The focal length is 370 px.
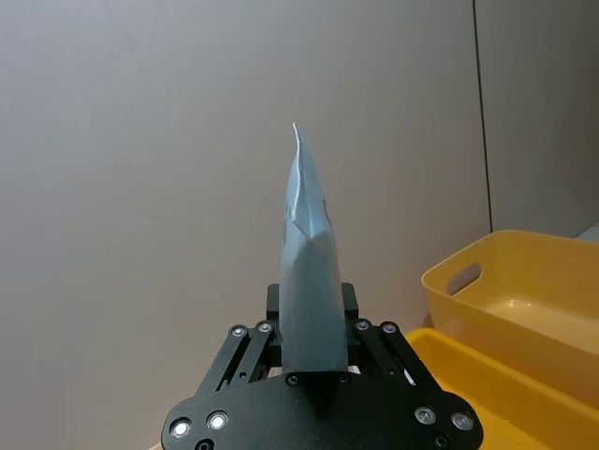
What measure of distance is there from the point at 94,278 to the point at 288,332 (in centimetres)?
25.1

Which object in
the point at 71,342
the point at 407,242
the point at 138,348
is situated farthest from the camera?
the point at 407,242

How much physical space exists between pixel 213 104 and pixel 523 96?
491 mm

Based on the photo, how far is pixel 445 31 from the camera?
46.6 centimetres

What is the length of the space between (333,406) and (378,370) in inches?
1.18

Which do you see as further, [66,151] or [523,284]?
[523,284]

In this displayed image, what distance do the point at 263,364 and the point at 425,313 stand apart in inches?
17.55

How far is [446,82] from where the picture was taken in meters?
0.483

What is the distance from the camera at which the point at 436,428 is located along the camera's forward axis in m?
0.117

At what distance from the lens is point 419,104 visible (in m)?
0.467

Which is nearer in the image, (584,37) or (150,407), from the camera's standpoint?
(150,407)

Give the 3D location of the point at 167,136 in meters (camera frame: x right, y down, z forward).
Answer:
(-0.119, -0.081, 0.331)

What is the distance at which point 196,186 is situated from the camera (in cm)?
35.1

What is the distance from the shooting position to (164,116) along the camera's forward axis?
1.072ft

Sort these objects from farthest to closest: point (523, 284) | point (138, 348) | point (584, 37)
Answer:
point (584, 37) → point (523, 284) → point (138, 348)

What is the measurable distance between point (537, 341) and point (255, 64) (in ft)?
1.258

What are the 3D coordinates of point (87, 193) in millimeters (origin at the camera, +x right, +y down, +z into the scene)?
(-179, -28, 309)

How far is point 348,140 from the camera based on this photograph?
0.425 meters

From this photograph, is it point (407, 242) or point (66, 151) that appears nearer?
point (66, 151)

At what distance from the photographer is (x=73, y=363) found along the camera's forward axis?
1.074 feet

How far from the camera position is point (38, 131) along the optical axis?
0.937 feet

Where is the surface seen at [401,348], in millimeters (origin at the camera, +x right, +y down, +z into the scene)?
(42, 50, 152)

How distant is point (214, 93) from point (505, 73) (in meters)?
0.440
